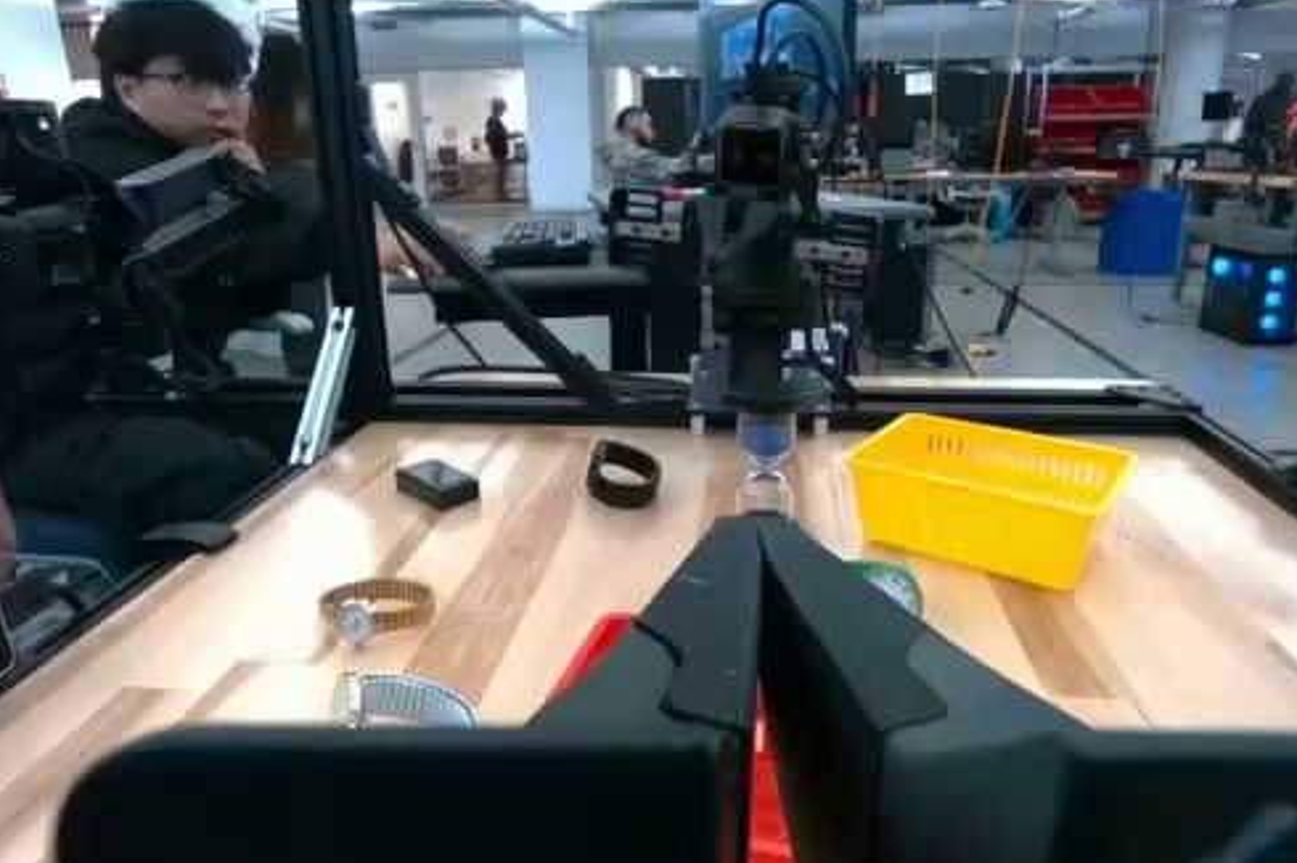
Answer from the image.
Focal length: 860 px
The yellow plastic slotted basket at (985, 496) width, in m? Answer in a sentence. Measured across, the yellow plastic slotted basket at (985, 496) comes to 0.144 m.
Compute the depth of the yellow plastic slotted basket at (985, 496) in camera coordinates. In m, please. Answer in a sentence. From the lens, the yellow plastic slotted basket at (985, 496) is about 0.489 m away.
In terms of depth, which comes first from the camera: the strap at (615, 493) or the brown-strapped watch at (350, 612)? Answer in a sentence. Looking at the strap at (615, 493) and the brown-strapped watch at (350, 612), the camera sits closer to the brown-strapped watch.
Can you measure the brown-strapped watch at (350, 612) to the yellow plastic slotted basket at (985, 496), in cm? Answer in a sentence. The brown-strapped watch at (350, 612) and the yellow plastic slotted basket at (985, 496) are 35.1 cm apart.
